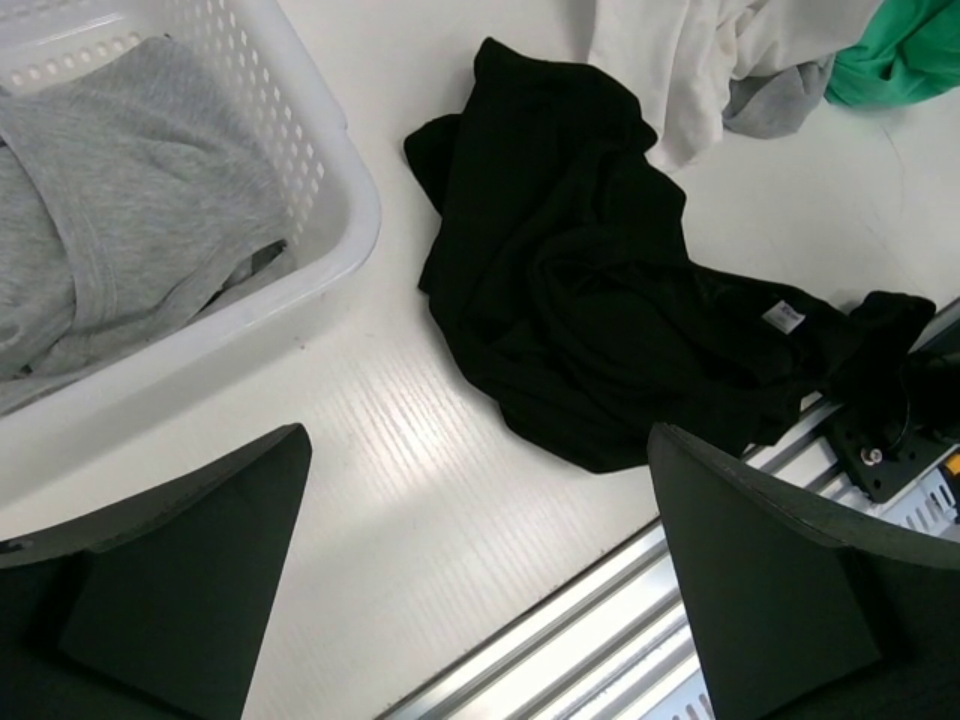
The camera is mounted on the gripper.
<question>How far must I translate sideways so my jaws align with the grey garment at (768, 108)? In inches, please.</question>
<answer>right 8.6 in</answer>
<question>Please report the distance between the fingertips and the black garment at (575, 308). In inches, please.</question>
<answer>approx. 7.9 in</answer>
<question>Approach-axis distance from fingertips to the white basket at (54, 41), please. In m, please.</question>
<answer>approx. 0.273 m</answer>
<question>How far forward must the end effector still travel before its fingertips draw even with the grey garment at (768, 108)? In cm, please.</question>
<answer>approx. 35.3 cm</answer>
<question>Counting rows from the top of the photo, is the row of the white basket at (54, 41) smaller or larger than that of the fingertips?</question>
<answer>smaller</answer>
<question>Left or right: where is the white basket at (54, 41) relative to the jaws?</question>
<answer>left</answer>
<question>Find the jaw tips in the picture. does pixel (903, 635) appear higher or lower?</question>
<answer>lower</answer>
